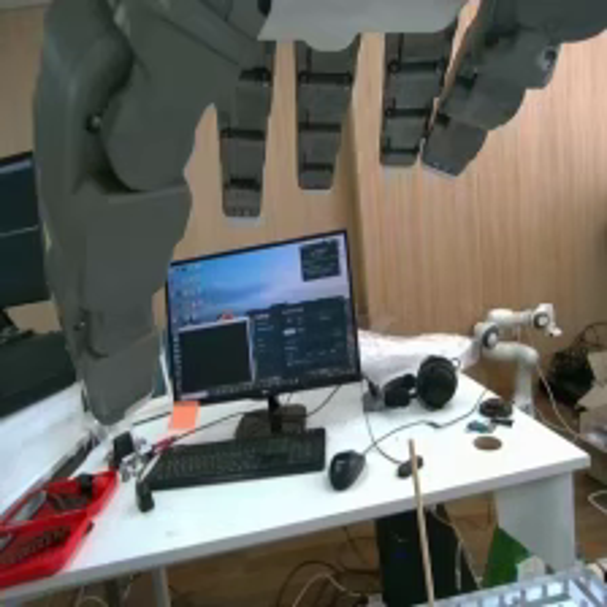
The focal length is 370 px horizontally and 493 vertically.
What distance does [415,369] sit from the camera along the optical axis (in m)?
1.113

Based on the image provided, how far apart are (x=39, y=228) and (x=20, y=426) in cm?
41.1

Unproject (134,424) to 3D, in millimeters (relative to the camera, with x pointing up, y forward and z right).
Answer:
(-312, 1253, -588)

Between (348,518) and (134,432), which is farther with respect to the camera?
(134,432)

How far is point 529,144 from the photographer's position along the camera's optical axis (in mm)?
2622

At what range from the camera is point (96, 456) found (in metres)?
1.053

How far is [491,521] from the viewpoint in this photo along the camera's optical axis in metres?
1.765

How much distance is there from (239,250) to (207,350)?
0.234 metres

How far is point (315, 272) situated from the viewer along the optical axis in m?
1.035

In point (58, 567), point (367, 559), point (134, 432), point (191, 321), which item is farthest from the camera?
point (367, 559)

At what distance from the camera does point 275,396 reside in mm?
1121

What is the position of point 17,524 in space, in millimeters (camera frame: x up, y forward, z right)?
(-350, 772, -606)

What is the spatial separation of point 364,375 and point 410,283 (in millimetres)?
1562

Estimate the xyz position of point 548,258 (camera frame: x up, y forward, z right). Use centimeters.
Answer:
(23.9, 269.0, 176.1)

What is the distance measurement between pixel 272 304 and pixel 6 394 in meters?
0.737

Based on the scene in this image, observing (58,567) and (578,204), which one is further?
(578,204)

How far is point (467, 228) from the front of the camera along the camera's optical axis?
256.9 centimetres

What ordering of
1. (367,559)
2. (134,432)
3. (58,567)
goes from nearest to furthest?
(58,567) < (134,432) < (367,559)

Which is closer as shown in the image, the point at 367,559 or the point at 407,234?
the point at 367,559

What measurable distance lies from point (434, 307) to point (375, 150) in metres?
0.904

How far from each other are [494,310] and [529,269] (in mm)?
466

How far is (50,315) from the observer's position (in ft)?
8.278

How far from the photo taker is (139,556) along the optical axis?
2.175ft
